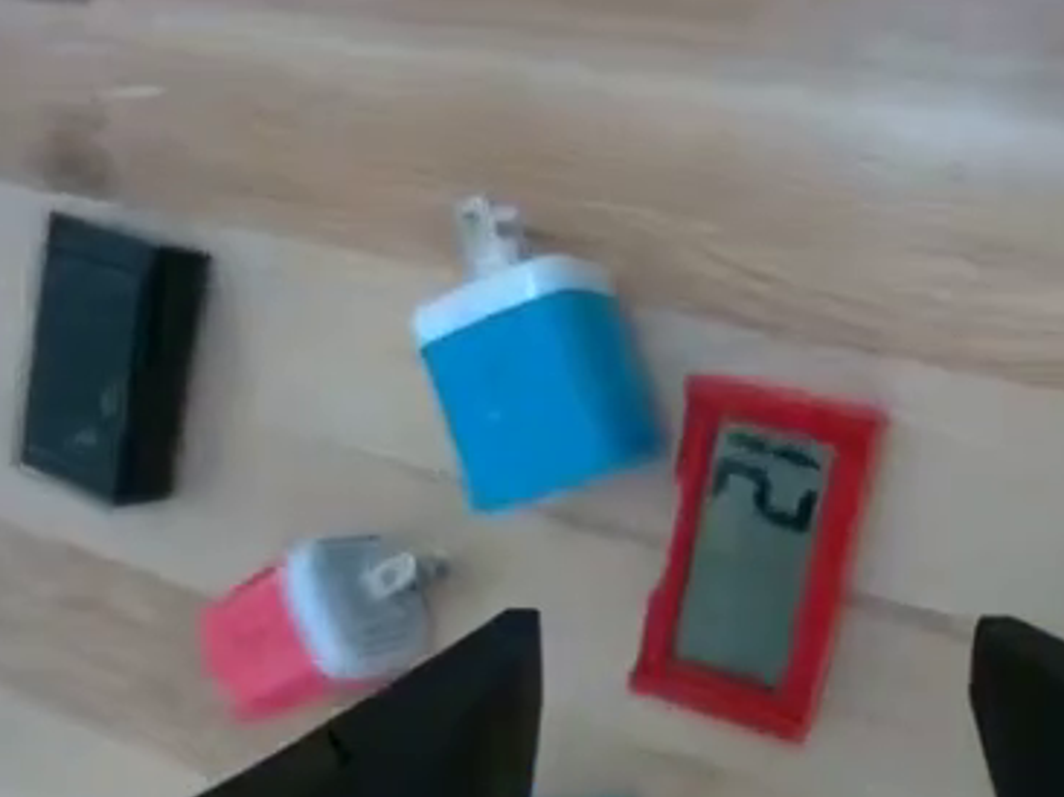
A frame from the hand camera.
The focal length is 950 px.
the black block @ <111, 356> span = 0.06m.
the blue charger @ <527, 394> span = 0.06m.
required jaw opening for the blue charger @ <527, 394> = 0.04m.
3D distance between the black block @ <111, 356> and the blue charger @ <527, 394> = 0.12m.
more remote of the black block @ <111, 356> and the pink charger @ <309, 618> = The black block.
the black block @ <111, 356> real width = 0.04m.
